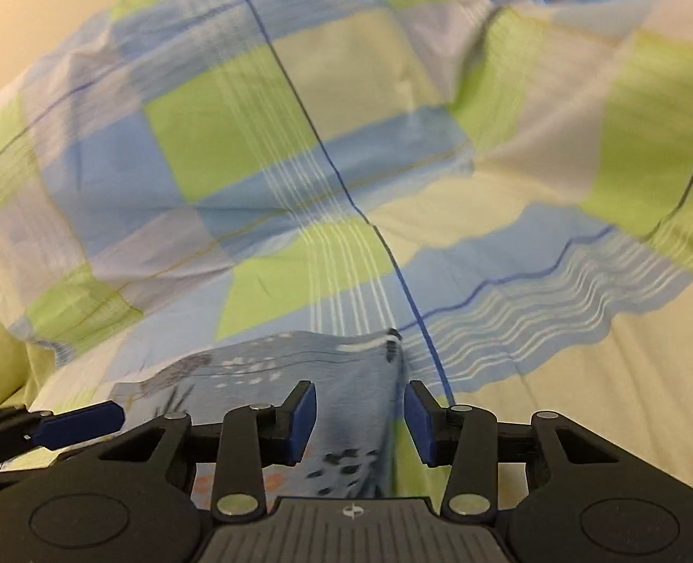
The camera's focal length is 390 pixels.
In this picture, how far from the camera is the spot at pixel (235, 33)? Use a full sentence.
From the look of it, the spot at pixel (235, 33) is 390 millimetres from the camera.
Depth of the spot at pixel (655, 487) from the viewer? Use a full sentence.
From the look of it, the spot at pixel (655, 487) is 45 millimetres from the camera.
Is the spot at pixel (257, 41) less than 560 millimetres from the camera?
yes
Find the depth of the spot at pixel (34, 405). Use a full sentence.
The spot at pixel (34, 405) lies at roughly 430 millimetres from the camera.
